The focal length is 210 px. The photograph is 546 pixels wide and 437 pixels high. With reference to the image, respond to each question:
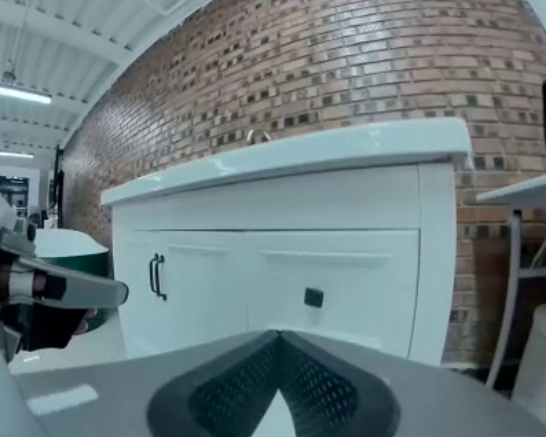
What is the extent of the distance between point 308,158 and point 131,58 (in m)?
2.876

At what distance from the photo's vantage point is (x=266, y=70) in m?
0.928

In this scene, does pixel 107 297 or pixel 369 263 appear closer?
pixel 107 297

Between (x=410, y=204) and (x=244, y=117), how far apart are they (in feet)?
3.052

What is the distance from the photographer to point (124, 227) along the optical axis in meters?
0.634

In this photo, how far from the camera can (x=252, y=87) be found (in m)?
0.962

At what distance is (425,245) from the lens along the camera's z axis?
0.239 m

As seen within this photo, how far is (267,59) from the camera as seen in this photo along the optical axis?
0.927m

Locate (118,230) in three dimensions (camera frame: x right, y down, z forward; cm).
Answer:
(-55.6, 3.8, 65.8)

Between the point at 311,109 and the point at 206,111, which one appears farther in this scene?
the point at 206,111

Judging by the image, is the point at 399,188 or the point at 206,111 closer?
the point at 399,188

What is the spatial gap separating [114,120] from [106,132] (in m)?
0.225

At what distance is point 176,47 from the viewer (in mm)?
1338

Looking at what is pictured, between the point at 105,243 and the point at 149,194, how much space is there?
6.184ft

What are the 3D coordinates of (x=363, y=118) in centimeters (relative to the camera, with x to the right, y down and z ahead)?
(34.4, -38.6, 71.6)

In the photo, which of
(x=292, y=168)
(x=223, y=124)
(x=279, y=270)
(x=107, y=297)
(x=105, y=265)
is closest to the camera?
(x=107, y=297)

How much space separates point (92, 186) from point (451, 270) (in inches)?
118.10

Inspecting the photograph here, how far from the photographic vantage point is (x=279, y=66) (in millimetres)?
893

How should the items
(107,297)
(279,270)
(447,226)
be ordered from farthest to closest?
(279,270) > (447,226) > (107,297)

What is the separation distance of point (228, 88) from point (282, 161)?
0.992m

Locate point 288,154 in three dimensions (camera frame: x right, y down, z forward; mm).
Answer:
(22, -97, 307)

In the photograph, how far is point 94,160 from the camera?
2.045 m

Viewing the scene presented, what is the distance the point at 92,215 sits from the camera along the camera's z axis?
199.0 cm
